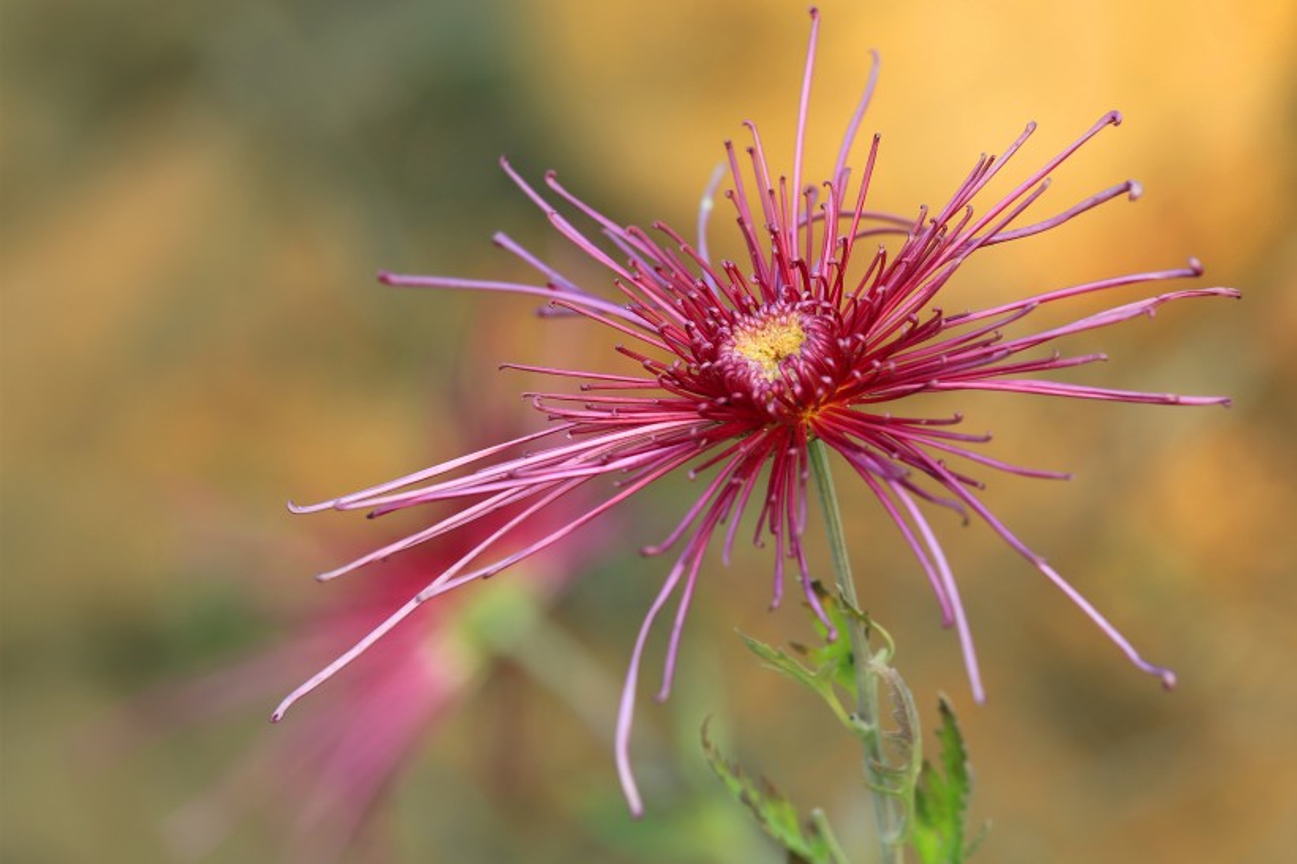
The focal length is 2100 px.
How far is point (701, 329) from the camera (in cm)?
25.9
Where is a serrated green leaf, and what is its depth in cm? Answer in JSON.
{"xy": [802, 673], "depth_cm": 24.1}
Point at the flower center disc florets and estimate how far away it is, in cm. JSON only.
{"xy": [778, 360], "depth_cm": 25.1}
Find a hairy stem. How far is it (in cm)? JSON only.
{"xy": [862, 666], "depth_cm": 24.4}
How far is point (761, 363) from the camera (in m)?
0.252
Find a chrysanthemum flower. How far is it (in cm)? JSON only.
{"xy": [774, 375], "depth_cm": 24.9}
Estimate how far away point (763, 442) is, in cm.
25.1
